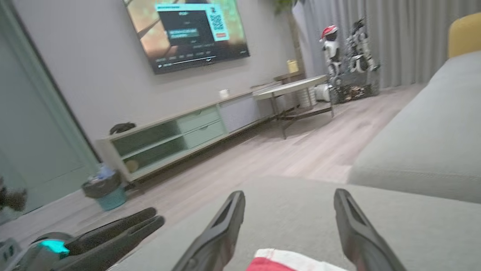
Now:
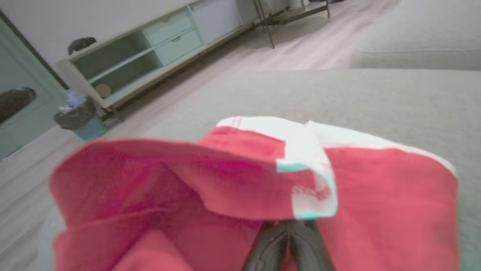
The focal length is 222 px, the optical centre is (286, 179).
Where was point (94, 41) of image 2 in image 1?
[133, 126]
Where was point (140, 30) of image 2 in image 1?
[174, 120]
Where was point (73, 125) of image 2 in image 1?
[96, 194]
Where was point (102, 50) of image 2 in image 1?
[139, 133]
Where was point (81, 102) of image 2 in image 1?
[110, 175]
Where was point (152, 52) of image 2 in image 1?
[181, 138]
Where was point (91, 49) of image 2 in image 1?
[130, 132]
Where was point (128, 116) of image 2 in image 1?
[148, 189]
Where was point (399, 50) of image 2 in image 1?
[390, 169]
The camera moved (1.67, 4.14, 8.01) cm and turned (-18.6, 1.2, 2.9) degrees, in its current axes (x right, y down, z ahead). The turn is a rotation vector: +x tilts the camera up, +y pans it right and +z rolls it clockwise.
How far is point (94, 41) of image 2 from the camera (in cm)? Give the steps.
In image 1: (133, 126)
Lens distortion: too large to triangulate
Depth by eye ≈ 151.3 cm
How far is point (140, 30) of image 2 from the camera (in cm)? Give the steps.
In image 1: (174, 120)
Lens distortion: too large to triangulate
Depth by eye ≈ 162.2 cm
